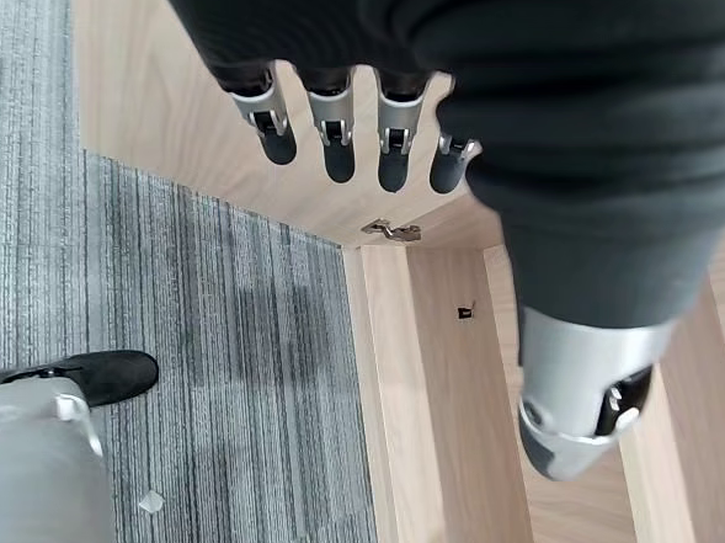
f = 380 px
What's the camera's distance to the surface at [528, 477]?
758 mm
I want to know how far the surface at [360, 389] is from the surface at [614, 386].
638 mm
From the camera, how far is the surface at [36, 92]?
519 mm
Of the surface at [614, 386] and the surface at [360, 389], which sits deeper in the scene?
the surface at [360, 389]
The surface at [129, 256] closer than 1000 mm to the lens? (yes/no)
yes
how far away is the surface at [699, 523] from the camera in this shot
370 mm
